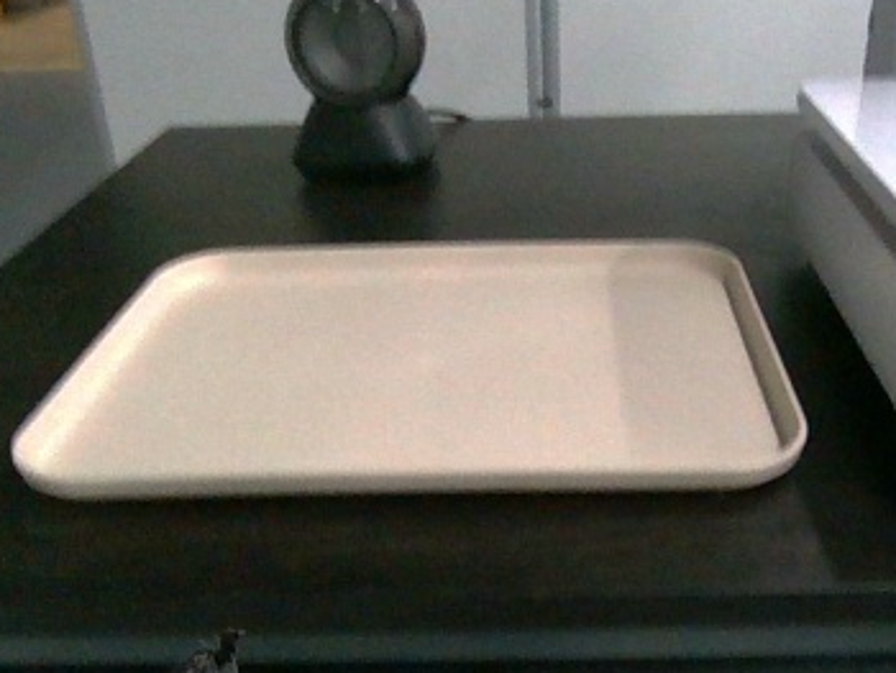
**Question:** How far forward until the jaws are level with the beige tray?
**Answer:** 342 mm

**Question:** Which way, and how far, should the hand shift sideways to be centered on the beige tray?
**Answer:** Left: 70 mm

